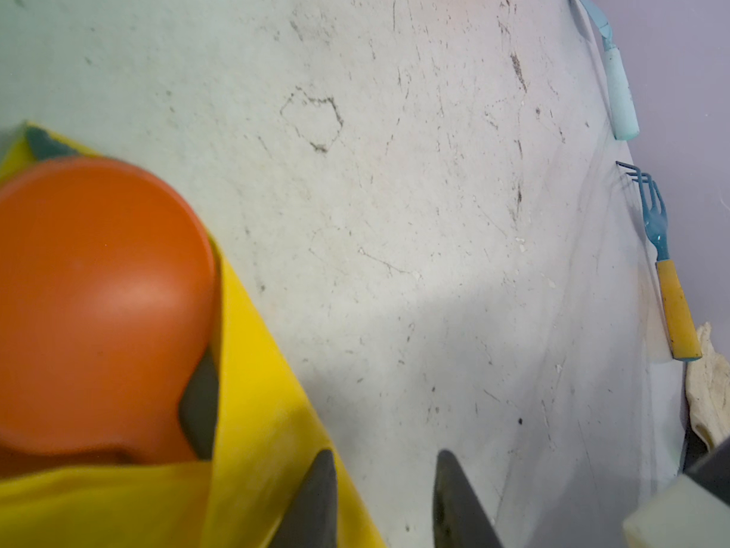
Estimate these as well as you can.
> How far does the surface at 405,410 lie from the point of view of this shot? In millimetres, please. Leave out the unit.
133
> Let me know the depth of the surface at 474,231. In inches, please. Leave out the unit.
7.3
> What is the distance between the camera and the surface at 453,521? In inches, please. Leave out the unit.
2.9
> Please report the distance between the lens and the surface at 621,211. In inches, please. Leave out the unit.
15.6
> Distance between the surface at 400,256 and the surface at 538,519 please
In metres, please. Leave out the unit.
0.123
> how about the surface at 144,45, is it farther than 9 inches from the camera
No.
